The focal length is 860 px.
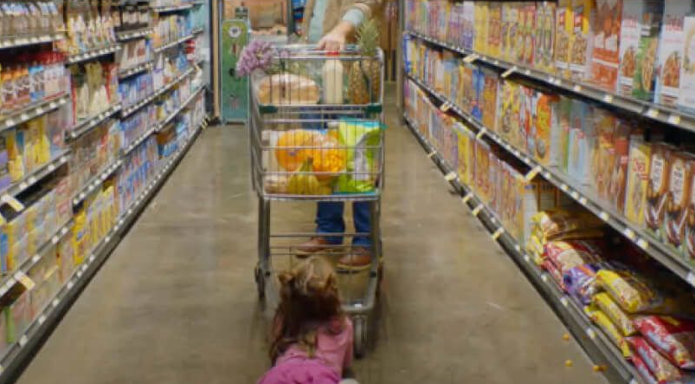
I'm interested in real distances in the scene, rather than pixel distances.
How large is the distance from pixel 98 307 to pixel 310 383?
170 centimetres

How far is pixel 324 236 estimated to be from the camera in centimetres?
453

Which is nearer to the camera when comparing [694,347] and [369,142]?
[694,347]

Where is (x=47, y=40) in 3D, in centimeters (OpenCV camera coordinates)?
(-149, -75, 411)

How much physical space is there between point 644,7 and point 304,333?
1900 millimetres

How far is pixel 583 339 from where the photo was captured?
4.04 meters

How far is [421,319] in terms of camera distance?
4.44 metres

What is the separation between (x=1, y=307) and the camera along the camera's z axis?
11.9 ft

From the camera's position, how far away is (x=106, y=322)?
14.2 ft

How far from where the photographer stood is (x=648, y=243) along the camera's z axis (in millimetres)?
3375

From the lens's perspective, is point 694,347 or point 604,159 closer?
point 694,347

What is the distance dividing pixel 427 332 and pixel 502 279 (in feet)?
3.08

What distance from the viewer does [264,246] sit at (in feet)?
14.8

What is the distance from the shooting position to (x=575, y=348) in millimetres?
4114

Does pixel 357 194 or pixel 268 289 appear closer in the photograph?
pixel 357 194

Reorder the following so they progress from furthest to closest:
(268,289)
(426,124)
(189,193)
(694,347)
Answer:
1. (426,124)
2. (189,193)
3. (268,289)
4. (694,347)

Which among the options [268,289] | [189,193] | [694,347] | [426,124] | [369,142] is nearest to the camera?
[694,347]

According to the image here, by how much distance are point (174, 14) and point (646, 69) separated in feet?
21.5

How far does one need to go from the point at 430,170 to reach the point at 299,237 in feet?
8.75

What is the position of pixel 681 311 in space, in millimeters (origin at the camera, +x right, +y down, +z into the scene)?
(1349, 479, 3626)

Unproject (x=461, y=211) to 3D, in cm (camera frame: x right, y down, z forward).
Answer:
(85, 14, 657)

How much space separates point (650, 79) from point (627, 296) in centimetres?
91

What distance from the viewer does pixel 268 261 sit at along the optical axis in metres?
4.58
